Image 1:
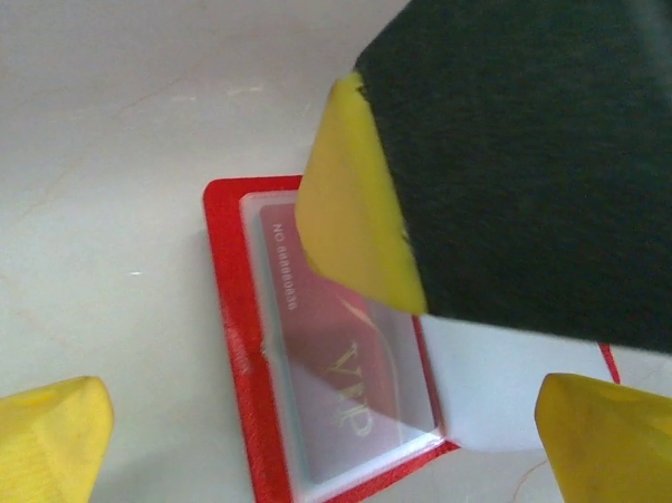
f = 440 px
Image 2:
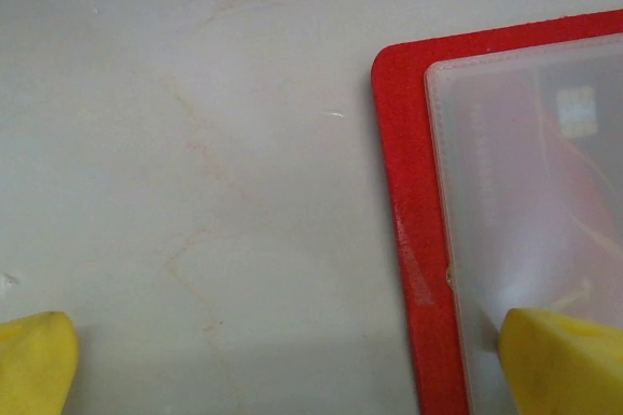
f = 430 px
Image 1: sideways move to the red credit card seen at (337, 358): 0.5 centimetres to the right
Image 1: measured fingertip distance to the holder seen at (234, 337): 4.8 centimetres
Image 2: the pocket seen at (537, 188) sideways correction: 6.0 centimetres to the right
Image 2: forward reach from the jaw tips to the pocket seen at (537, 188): 2.0 centimetres
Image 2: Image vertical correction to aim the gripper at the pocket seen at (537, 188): Up
